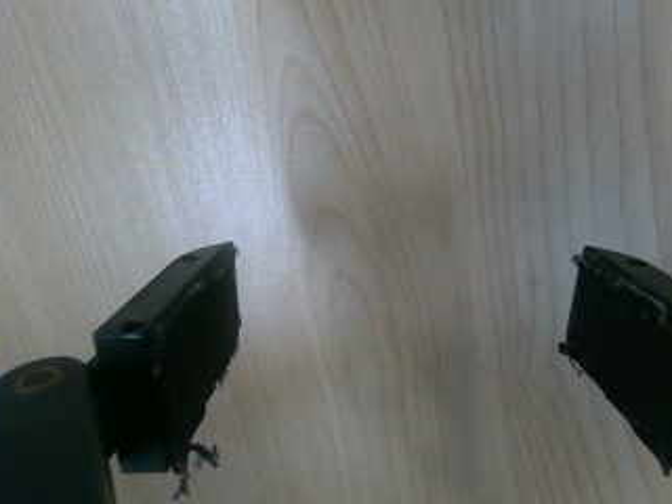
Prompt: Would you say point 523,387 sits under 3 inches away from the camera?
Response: nope

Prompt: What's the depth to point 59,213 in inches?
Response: 5.9 inches

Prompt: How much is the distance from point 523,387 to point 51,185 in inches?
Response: 6.6 inches

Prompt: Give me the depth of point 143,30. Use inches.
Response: 5.3 inches

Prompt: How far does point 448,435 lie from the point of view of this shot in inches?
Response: 6.3 inches

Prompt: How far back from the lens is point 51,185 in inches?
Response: 5.8 inches

